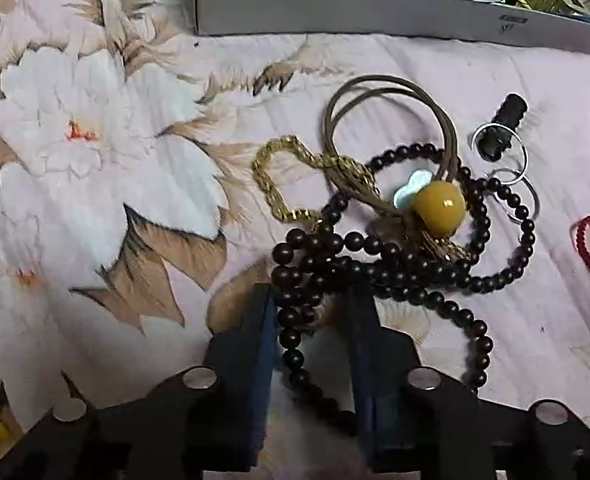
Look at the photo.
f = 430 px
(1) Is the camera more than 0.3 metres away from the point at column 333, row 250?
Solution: No
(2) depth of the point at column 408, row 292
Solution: 13.3 centimetres
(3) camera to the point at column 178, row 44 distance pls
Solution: 17.5 centimetres
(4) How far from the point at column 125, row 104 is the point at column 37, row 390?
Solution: 11.1 centimetres
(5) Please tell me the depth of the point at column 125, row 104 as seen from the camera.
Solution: 15.3 centimetres
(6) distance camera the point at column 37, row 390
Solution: 9.9 centimetres
